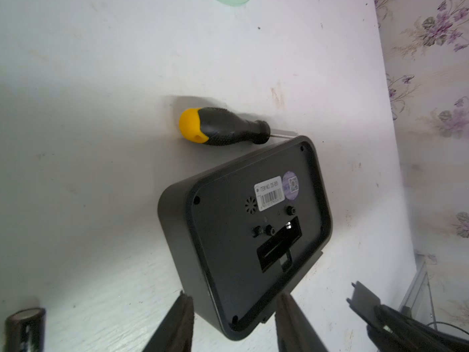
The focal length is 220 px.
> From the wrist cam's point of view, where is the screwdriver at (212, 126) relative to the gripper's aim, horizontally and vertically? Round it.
1 inch to the left, 2 inches up.
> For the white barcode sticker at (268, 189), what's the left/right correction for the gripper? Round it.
1 inch to the right.
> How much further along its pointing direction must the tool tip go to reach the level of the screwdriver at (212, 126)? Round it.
4 inches.
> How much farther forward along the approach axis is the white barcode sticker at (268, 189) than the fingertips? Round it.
3 inches.
